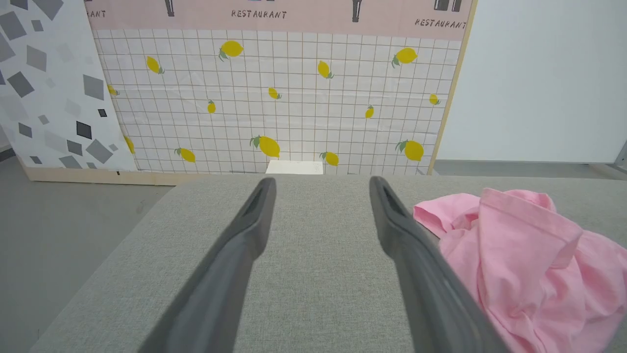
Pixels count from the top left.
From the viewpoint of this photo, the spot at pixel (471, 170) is 1.11 metres away.
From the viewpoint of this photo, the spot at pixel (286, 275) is 0.26 metres away.
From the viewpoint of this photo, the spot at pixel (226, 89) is 0.82 metres away.
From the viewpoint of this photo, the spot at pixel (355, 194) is 0.39 metres away.
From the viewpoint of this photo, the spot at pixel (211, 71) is 0.79 metres away.
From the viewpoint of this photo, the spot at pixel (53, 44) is 0.74 metres away.
